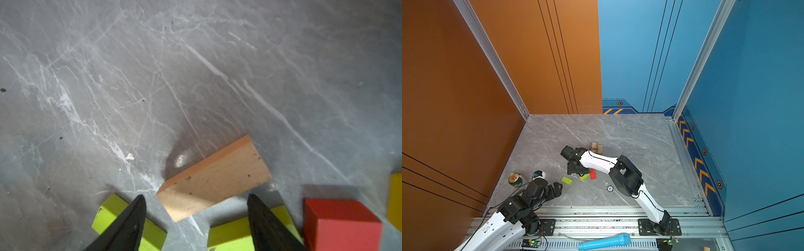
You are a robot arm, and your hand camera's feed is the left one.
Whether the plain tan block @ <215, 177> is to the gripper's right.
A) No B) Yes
B
